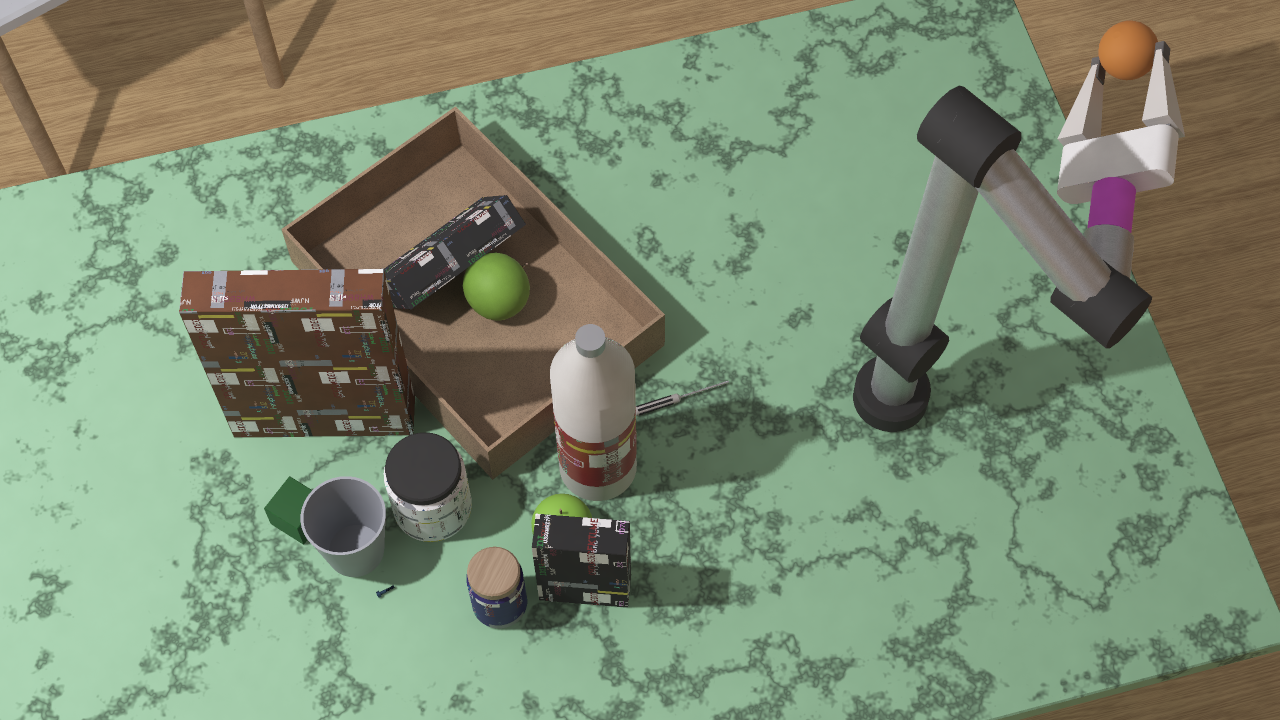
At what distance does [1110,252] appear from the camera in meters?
1.941

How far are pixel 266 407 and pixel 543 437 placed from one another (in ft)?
1.025

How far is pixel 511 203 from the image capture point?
7.659 feet

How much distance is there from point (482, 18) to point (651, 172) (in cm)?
96.8

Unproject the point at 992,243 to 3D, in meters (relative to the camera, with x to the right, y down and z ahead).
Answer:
(0.423, -0.140, 2.411)

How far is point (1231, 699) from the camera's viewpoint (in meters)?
2.785

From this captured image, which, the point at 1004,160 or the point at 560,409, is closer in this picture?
the point at 1004,160

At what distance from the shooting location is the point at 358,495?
7.190ft

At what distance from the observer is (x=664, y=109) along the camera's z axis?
250.3 centimetres

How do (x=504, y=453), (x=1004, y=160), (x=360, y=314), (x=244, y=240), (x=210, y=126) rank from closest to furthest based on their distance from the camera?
(x=1004, y=160), (x=360, y=314), (x=504, y=453), (x=244, y=240), (x=210, y=126)

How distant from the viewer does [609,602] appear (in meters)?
2.193

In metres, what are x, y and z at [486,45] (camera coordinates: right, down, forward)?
(-0.252, -0.516, 3.301)

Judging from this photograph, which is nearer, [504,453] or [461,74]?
[504,453]

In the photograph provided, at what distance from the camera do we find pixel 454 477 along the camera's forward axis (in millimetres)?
2151

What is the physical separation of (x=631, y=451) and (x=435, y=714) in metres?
0.352

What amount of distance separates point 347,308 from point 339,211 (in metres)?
0.386

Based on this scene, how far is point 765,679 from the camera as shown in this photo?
7.101 ft
